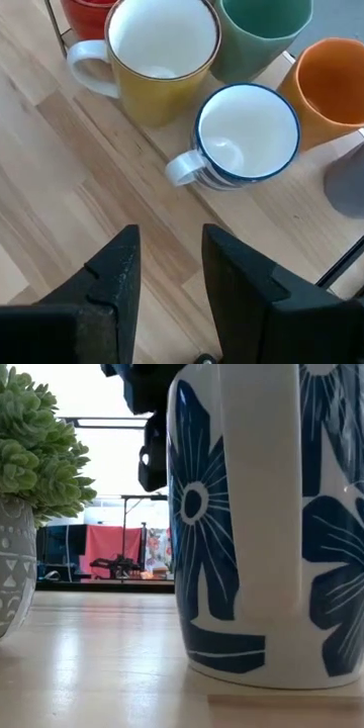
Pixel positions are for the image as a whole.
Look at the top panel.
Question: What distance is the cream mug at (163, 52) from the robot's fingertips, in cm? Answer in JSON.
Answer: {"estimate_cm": 20.6}

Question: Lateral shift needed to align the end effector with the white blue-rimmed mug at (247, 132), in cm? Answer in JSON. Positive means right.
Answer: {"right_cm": 9.2}

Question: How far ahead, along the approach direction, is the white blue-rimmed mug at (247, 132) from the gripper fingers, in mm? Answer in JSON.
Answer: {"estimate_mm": 225}

